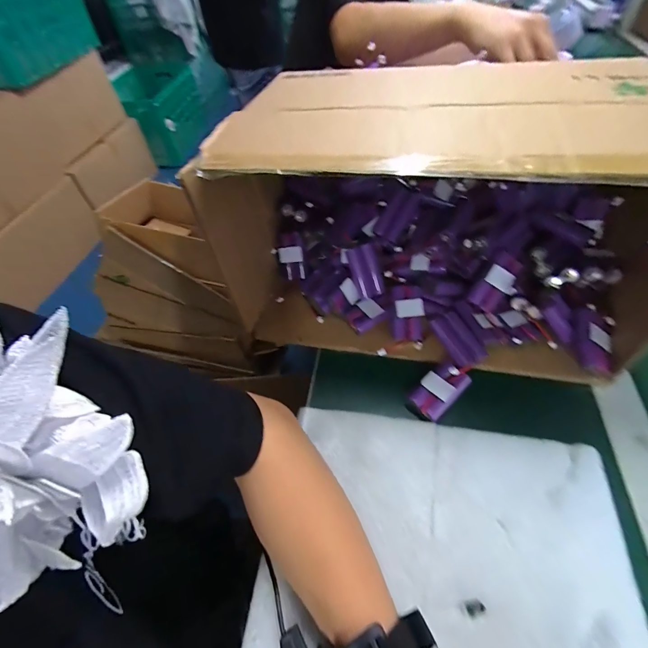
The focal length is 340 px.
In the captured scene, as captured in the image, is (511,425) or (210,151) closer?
(210,151)

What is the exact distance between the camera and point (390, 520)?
0.29 metres

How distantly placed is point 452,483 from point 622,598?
0.439ft

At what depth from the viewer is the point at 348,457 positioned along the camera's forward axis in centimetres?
32.3

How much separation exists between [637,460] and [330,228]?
0.41 metres

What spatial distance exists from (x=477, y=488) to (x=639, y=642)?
131 millimetres

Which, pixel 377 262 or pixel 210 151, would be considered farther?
pixel 377 262

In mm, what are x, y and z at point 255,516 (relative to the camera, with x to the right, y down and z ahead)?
(-53, 149, 262)

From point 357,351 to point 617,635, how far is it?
30.2 cm

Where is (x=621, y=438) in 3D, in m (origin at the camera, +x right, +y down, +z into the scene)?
(0.288, 0.111, 0.326)

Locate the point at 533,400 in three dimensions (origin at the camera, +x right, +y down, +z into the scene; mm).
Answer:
(224, 82, 361)

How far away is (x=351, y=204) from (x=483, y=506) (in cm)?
37.0

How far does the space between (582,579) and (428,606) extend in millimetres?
120

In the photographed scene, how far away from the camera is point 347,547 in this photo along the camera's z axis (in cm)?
25.3

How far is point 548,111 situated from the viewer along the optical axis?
265 millimetres

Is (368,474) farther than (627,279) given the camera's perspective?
No

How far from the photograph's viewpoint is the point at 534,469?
300mm

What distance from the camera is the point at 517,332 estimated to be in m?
0.38

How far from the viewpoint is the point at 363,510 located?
0.30m

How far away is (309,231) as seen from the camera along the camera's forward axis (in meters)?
0.45

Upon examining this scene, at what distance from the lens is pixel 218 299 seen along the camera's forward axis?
79.6cm

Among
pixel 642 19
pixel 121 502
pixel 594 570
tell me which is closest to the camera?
pixel 121 502

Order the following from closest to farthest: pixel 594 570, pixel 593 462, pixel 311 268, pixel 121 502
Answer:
1. pixel 121 502
2. pixel 594 570
3. pixel 593 462
4. pixel 311 268
